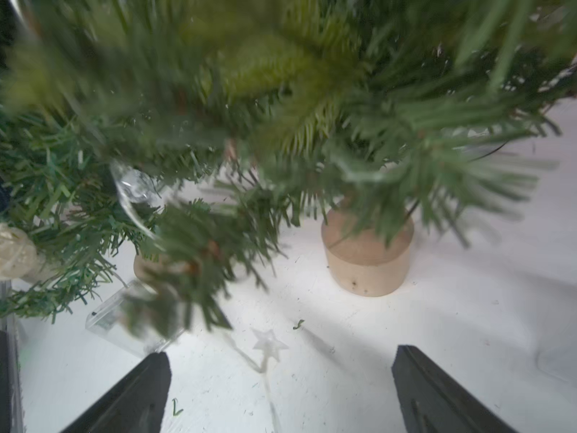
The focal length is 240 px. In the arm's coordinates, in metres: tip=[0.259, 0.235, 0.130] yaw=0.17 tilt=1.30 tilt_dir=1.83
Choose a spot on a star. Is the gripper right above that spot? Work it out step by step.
Star: at (268, 343)
Going straight down, the gripper lands at: (316, 427)
Error right in the image: about -0.033 m
Error up in the image: about 0.060 m
Image right, in the arm's axes = (cos(yaw), sin(yaw)) = (cos(0.17), sin(0.17)) = (0.986, 0.169)
Image up, in the arm's axes = (-sin(yaw), cos(yaw)) = (-0.169, 0.986)
Move = error right * image right + error up * image up = -0.033 * (0.986, 0.169) + 0.060 * (-0.169, 0.986) = (-0.043, 0.054) m
Goal = tip + move = (0.259, 0.235) + (-0.043, 0.054) = (0.216, 0.289) m
Length of the move = sqrt((-0.043)^2 + 0.054^2) = 0.069 m
Lined up (within 0.02 m)? 0.069 >= 0.02, so no
